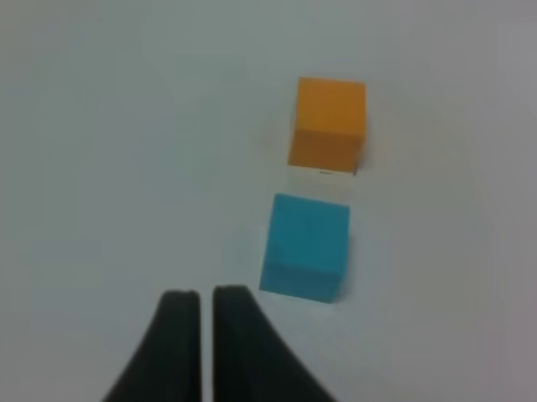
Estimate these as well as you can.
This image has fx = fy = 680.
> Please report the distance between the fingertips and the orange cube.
28.9 cm
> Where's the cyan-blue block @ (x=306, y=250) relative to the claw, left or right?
Right
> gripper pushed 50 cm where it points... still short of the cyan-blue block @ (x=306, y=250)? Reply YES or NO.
NO
